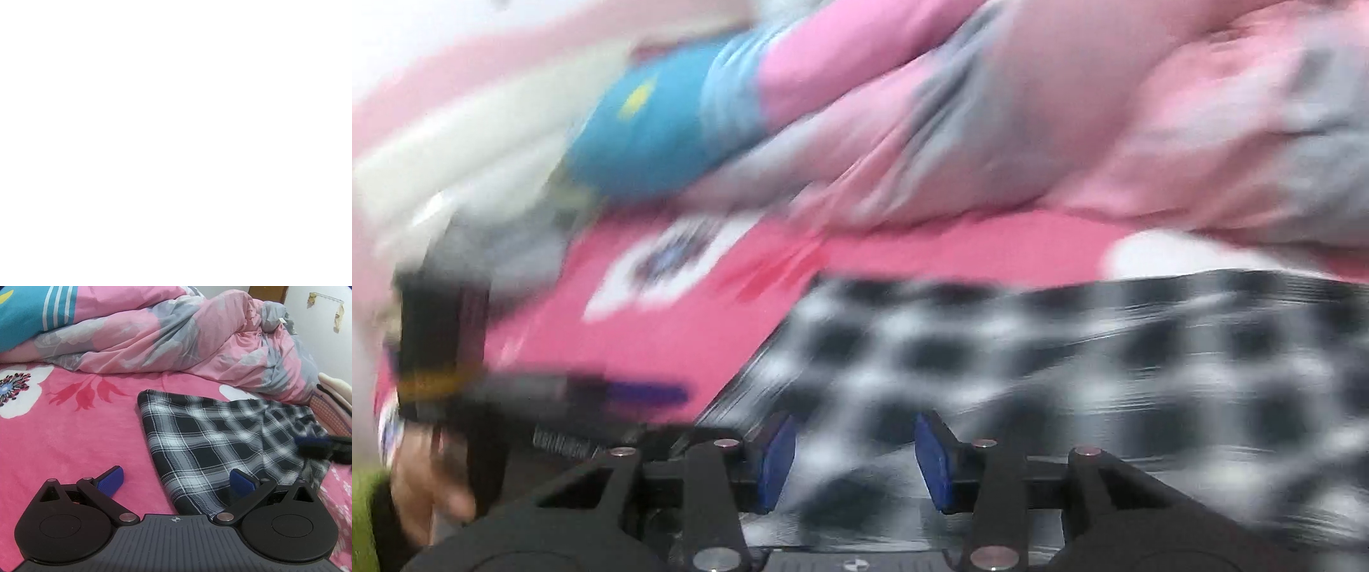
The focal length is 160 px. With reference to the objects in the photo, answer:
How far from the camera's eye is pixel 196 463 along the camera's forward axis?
0.171 meters

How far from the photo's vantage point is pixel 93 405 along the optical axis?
8.72 inches

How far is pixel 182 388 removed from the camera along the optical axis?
1.126 feet

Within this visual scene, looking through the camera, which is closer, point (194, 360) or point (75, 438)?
point (75, 438)

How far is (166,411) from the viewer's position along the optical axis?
0.219 m

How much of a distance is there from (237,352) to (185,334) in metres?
0.188

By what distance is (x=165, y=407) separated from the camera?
227 mm

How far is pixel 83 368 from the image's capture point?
28.6 cm

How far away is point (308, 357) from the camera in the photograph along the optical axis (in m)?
0.563

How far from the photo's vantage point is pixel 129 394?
10.72 inches

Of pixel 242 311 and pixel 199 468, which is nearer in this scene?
pixel 199 468

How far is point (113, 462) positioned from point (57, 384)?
8.39 inches

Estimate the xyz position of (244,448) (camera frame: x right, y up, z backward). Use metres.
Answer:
(0.096, -0.027, -0.218)

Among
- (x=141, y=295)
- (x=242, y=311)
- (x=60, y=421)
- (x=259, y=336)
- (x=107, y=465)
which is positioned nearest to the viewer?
(x=107, y=465)

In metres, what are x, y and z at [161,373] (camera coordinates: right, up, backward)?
(-0.036, 0.132, -0.370)

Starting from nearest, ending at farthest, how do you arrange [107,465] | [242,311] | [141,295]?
[107,465], [141,295], [242,311]

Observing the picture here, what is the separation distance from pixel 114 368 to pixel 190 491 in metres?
0.277

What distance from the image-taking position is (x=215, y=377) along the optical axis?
1.399 feet

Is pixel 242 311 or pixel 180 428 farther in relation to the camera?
pixel 242 311

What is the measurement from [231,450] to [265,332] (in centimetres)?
62.0

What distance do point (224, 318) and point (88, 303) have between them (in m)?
0.358

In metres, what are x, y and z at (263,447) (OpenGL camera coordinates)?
(0.139, -0.029, -0.235)

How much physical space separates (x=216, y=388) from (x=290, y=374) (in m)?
0.315
